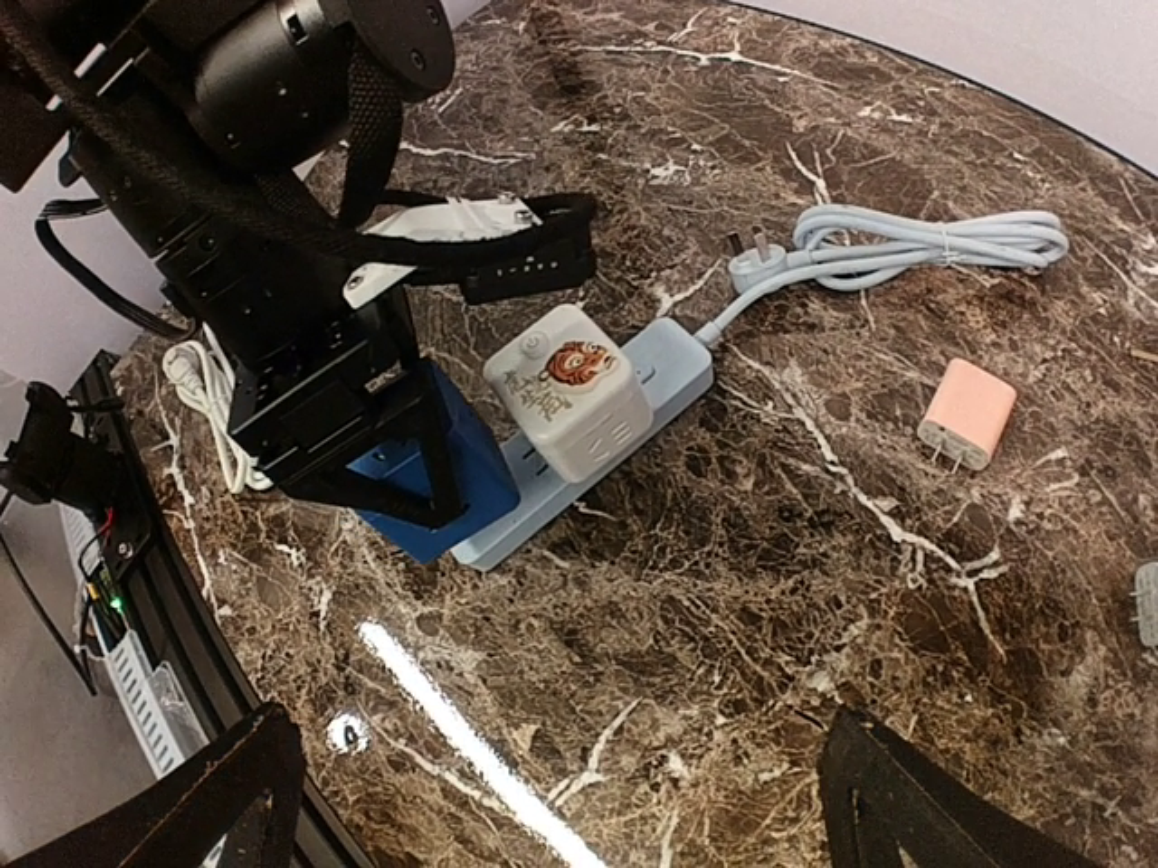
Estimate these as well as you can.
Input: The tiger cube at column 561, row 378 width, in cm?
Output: 5.5 centimetres.
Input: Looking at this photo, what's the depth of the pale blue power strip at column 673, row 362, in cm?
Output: 32.6 centimetres.
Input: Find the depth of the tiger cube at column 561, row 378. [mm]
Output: 272 millimetres.
